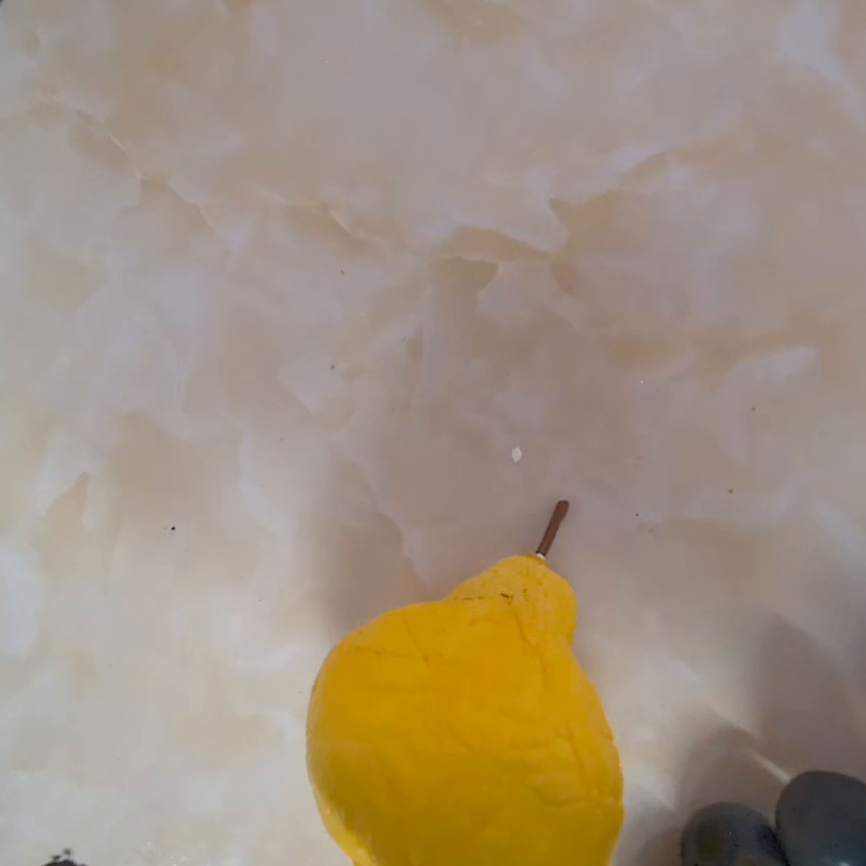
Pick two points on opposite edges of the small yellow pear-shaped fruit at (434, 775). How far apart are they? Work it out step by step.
Actual span ~ 4.5 cm
Opposite edges: (318, 809), (610, 726)
Apparent span = sqrt((610 - 318)**2 + (809 - 726)**2) = 304 px
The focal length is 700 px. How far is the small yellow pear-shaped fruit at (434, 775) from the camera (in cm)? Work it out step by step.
Distance = focal length * actual span / apparent span = 700 * 4.5 / 304 = 10.4 cm
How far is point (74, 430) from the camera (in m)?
0.156
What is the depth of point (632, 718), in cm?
14.0
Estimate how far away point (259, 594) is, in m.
0.150
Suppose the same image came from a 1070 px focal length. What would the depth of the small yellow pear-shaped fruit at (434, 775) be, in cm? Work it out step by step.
Distance = focal length * actual span / apparent span = 1070 * 4.5 / 304 = 15.8 cm
